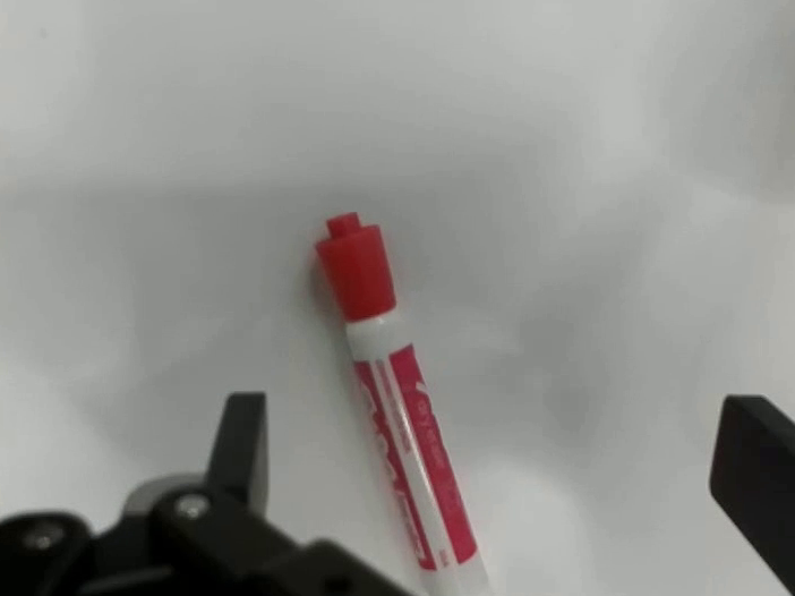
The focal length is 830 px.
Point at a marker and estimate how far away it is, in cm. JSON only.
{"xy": [352, 252], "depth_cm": 22.6}
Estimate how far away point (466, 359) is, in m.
0.243
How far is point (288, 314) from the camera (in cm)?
24.3
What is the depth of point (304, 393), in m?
0.247
